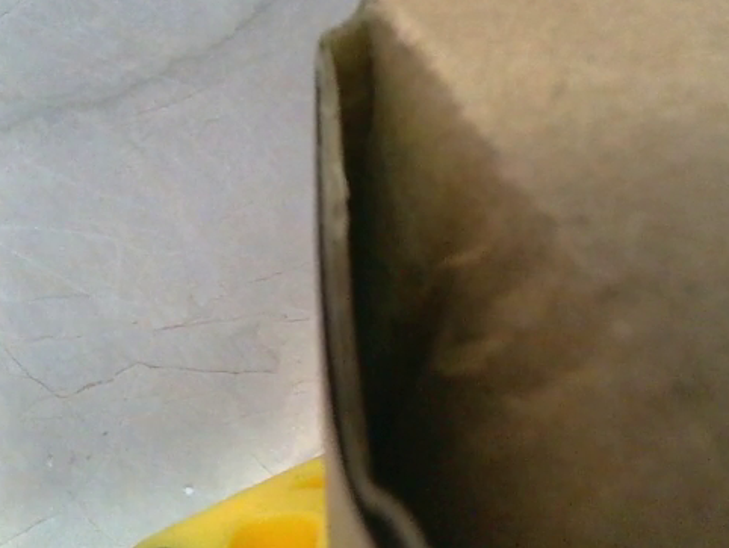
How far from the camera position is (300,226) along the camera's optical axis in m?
0.28

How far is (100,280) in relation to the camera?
26.3cm

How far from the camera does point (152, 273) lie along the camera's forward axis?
0.874 feet

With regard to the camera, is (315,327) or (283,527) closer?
(283,527)

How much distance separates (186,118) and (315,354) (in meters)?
0.12

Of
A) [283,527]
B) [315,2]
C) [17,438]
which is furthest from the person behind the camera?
[315,2]

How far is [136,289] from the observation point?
10.44 inches

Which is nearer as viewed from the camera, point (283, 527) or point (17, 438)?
point (283, 527)

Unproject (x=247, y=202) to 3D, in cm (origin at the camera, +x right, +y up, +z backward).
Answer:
(-5.4, 3.3, -27.3)

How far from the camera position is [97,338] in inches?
10.35

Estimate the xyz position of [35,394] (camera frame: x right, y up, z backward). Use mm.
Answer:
(-143, -52, -259)

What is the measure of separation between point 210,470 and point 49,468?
0.07m

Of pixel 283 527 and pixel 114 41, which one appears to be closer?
pixel 283 527

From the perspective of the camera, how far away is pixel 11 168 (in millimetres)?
258

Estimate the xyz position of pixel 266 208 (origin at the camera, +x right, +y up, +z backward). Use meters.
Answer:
(-0.045, 0.030, -0.274)

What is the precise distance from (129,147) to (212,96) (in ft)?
0.14

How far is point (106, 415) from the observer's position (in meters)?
0.26

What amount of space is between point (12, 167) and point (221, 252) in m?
0.10

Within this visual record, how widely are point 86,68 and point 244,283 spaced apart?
0.390 ft

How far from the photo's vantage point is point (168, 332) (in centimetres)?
26.7

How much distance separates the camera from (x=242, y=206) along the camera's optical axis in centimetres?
27.2

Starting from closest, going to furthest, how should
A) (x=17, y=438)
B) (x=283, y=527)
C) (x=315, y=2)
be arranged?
(x=283, y=527), (x=17, y=438), (x=315, y=2)

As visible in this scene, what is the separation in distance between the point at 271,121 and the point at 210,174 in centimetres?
3.7
